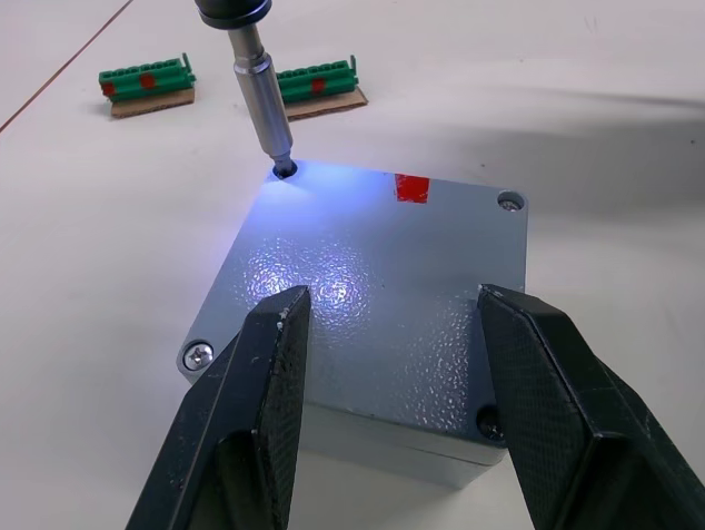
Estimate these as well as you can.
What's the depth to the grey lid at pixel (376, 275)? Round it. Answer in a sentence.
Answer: The grey lid at pixel (376, 275) is at a depth of 0.11 meters.
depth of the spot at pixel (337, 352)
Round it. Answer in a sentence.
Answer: Measured from the camera, the spot at pixel (337, 352) is 0.10 meters away.
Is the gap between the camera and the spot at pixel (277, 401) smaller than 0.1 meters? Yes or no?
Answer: yes
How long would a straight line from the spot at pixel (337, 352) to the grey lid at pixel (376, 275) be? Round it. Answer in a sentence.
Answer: The segment joining the spot at pixel (337, 352) and the grey lid at pixel (376, 275) has a length of 0.02 meters.
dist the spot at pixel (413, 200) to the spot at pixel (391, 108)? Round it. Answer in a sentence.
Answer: The spot at pixel (391, 108) lies at a distance from the spot at pixel (413, 200) of about 0.14 meters.
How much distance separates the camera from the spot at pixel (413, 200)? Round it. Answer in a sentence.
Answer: The estimated depth of the spot at pixel (413, 200) from the camera is 0.12 meters.
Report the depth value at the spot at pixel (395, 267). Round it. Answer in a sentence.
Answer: From the viewpoint of this photo, the spot at pixel (395, 267) is 0.11 meters away.
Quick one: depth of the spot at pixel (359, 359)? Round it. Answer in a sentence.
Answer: The distance from the camera to the spot at pixel (359, 359) is 0.10 meters.
